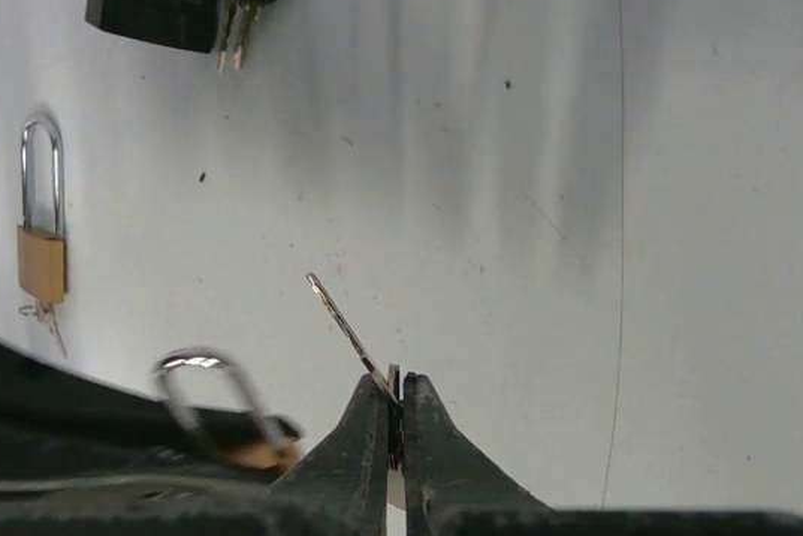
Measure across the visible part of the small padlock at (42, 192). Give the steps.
Physical size ≈ 13.1 cm
Edge pixels: (42, 113), (42, 301)
Size in pixels = 301 - 113 = 188 px
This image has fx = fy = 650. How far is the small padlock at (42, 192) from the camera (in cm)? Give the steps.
Distance = focal length * physical size / size in pixels = 650 * 13.1 / 188 = 45.3 cm
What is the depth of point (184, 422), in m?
0.19
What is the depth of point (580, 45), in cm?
20.9
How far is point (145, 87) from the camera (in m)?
0.36
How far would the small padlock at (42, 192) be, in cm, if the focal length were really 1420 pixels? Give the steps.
Distance = focal length * physical size / size in pixels = 1420 * 13.1 / 188 = 98.9 cm
